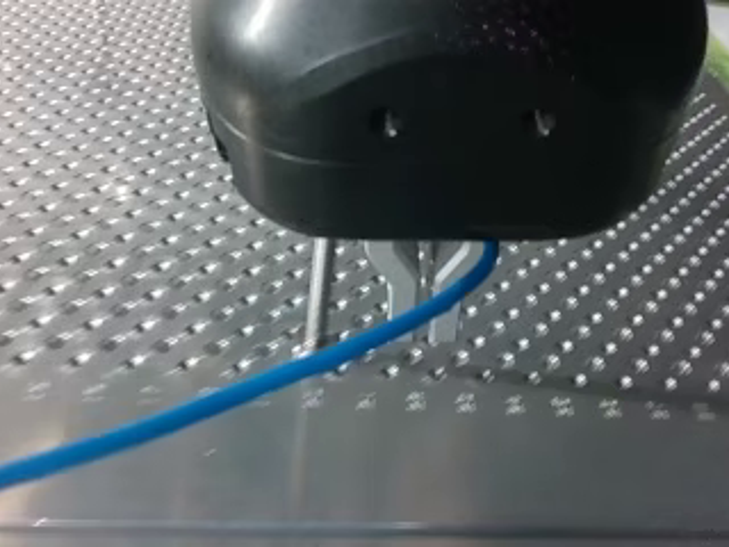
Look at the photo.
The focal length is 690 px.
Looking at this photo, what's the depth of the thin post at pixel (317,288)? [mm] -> 259
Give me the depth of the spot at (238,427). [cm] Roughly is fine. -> 25
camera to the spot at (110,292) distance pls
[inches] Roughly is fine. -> 12
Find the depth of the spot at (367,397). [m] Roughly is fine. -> 0.27
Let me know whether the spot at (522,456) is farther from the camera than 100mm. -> Yes.
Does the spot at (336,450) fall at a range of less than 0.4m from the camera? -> Yes.
